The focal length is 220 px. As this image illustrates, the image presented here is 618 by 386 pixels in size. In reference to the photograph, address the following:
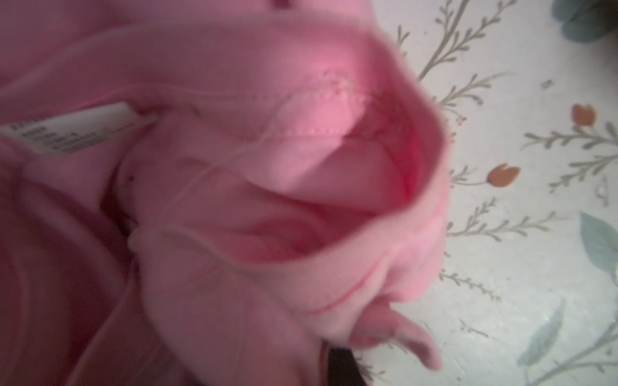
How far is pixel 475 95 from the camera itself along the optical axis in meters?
0.08

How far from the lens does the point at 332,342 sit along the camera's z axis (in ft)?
0.22

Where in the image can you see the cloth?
(234, 200)

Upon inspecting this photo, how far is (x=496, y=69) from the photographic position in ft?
0.25

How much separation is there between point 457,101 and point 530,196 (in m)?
0.04

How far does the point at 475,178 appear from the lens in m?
0.08

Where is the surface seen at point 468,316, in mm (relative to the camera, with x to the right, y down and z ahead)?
(63, 46, 86)

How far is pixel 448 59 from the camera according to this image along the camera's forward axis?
0.08 m

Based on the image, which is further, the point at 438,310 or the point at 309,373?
the point at 438,310

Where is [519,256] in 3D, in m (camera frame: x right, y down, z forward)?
(0.078, 0.022, 0.080)

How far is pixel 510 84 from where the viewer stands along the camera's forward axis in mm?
77

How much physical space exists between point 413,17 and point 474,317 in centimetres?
11.3

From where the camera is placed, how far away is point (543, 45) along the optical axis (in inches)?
2.88

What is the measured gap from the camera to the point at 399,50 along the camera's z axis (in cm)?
8.5
